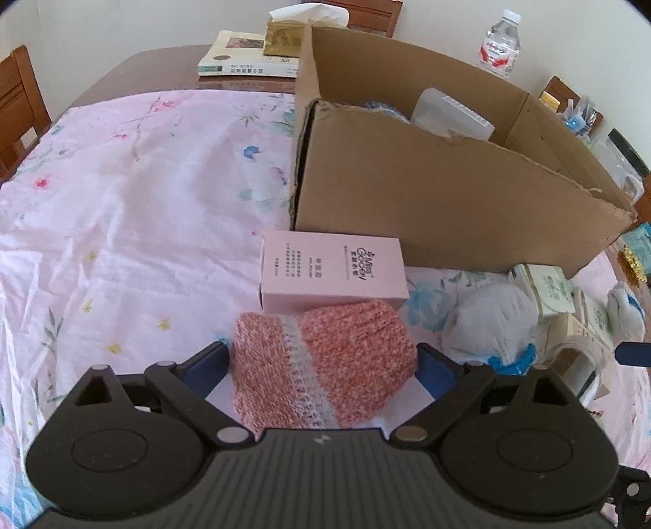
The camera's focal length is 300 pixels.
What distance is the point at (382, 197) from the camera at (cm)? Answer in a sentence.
In camera coordinates, the point at (382, 197) has a depth of 14.9 centimetres.
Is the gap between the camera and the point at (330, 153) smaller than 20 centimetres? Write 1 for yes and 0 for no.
1
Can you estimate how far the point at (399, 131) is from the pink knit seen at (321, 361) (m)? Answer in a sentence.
The distance of the pink knit seen at (321, 361) from the point at (399, 131) is about 0.103 metres.
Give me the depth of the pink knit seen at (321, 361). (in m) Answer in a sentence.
From the lens, the pink knit seen at (321, 361) is about 0.124 metres away.
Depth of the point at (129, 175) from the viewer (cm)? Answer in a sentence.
Seen from the camera, the point at (129, 175) lies at a depth of 21.0 centimetres.
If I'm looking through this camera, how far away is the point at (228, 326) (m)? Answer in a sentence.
Along the camera's viewing axis, the point at (228, 326) is 0.163 metres out.
